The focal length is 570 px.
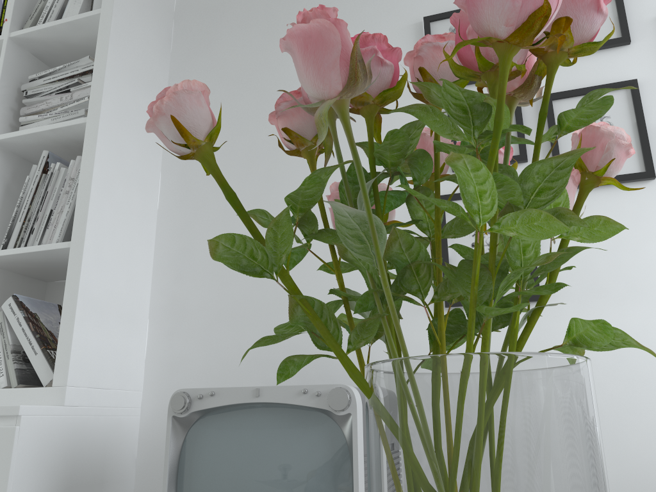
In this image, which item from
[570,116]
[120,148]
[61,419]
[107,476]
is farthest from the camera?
[120,148]

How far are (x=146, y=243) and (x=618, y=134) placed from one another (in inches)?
59.3

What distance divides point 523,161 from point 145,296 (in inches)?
45.8

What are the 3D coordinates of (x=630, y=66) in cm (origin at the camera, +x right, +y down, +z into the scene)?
(79, -47, 149)

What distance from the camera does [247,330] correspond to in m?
1.62

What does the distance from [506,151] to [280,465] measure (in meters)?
0.85

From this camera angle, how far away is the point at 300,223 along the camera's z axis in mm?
479

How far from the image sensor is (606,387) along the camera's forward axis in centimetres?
130

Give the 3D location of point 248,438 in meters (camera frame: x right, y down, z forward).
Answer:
(-0.16, 0.39, 1.14)

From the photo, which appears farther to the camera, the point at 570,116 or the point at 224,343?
the point at 224,343

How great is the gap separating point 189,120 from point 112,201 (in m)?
1.31

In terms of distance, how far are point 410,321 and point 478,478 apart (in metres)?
1.16

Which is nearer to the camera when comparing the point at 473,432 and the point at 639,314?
the point at 473,432

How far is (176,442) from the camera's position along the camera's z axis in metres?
1.19

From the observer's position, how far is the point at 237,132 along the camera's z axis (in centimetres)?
183

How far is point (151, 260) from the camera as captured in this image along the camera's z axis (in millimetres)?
1785

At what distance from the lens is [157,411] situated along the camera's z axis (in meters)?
1.64

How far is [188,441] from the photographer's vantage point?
119 centimetres

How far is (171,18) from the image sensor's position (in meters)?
2.05

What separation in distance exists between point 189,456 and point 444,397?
962 mm

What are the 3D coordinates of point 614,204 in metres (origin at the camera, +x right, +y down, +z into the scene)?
(0.71, -0.10, 1.41)

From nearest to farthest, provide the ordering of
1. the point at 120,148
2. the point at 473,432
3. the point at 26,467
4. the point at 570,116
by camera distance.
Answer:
the point at 473,432, the point at 570,116, the point at 26,467, the point at 120,148

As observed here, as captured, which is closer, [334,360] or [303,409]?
[303,409]
